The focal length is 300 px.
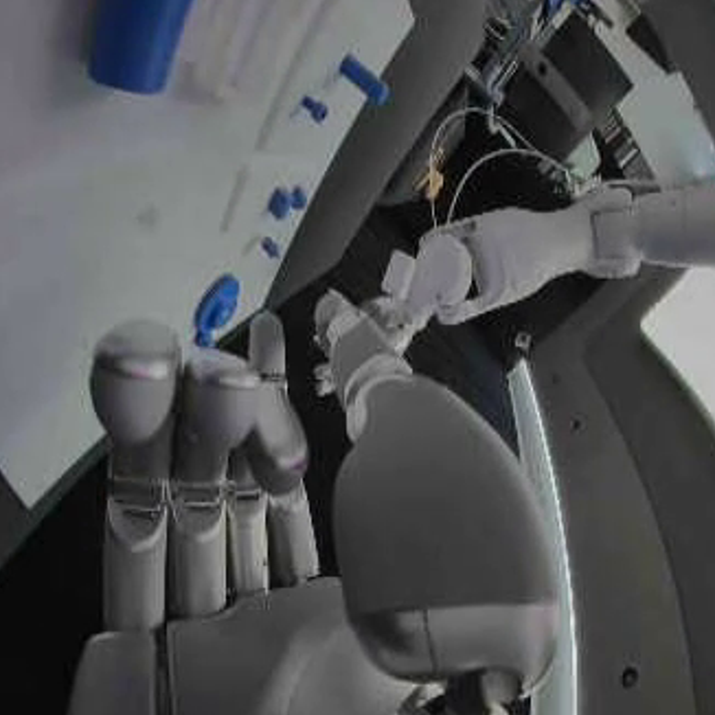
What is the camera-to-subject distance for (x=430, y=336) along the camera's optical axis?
1943mm

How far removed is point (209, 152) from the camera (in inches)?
6.37

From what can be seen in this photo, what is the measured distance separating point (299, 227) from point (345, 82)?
195mm

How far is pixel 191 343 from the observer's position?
1.022 feet

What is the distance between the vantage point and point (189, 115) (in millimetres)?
129

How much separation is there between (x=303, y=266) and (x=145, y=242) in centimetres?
42.7

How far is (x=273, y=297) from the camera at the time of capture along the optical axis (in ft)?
1.679

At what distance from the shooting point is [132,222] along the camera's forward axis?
0.134 meters

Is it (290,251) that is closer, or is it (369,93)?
(369,93)

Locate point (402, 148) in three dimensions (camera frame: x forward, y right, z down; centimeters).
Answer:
(58.9, 10.4, -36.3)

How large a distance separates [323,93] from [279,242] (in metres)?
0.183

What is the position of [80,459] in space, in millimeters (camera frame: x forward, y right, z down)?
(197, -272, 72)

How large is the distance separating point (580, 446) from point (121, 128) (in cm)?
240.9

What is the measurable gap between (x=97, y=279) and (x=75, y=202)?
47 mm

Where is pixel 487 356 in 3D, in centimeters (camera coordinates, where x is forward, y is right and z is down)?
(264.2, 122.1, -3.2)

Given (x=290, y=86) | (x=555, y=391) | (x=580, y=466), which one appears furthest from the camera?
(x=555, y=391)

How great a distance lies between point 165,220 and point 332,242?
49.8 cm

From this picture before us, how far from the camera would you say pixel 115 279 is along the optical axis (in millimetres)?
143

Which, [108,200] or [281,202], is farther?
[281,202]

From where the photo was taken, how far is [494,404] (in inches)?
86.25

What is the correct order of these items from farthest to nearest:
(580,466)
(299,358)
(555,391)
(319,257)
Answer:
1. (555,391)
2. (580,466)
3. (299,358)
4. (319,257)

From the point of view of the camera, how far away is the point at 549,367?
2.404m

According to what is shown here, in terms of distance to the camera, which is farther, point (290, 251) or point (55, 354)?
point (290, 251)
